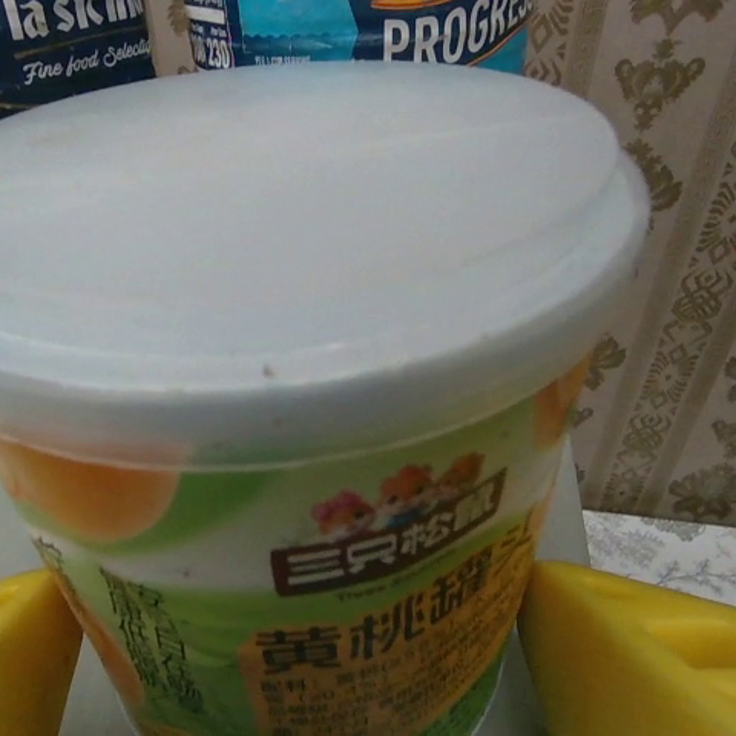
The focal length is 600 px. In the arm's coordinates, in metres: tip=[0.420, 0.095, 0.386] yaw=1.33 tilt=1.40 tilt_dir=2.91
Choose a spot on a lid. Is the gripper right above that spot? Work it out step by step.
Lid: pixel (304, 261)
Spot straight below the gripper: (300, 595)
Gap right in the image ≈ 0.004 m
Gap up in the image ≈ -0.008 m, ignoring height (the point only appears above the landing spot because of the viewpoint)
Image right, in the arm's axes = (cos(yaw), sin(yaw)) = (cos(1.33), sin(1.33)) = (0.238, 0.971)
Image up, in the arm's axes = (-sin(yaw), cos(yaw)) = (-0.971, 0.238)
Move = gap right × image right + gap up × image up = 0.004 × (0.238, 0.971) + (-0.008) × (-0.971, 0.238) = (0.009, 0.002) m
New position = tip + move = (0.420, 0.095) + (0.009, 0.002) = (0.429, 0.097) m
Distance to move = √(0.009² + 0.002²) = 0.009 m
Lined up (within 0.02 m)? 0.009 < 0.02, so yes
